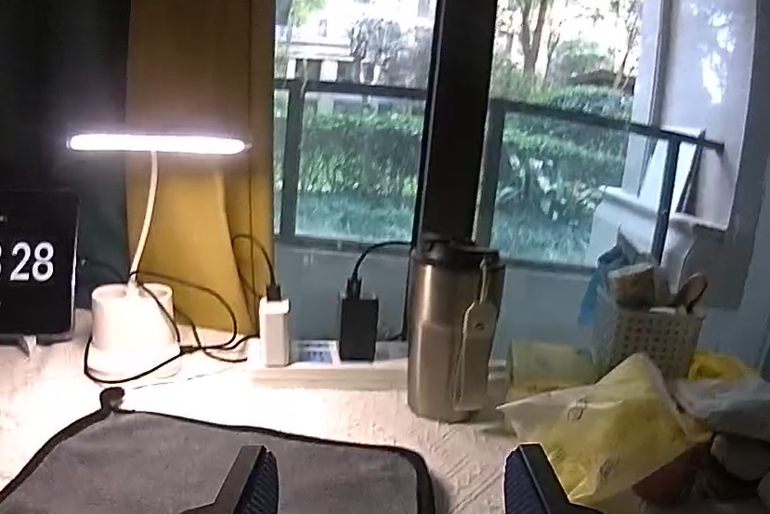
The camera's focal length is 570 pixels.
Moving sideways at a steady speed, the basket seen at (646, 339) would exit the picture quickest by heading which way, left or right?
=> Right.
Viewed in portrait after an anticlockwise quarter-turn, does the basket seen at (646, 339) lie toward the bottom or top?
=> Top.
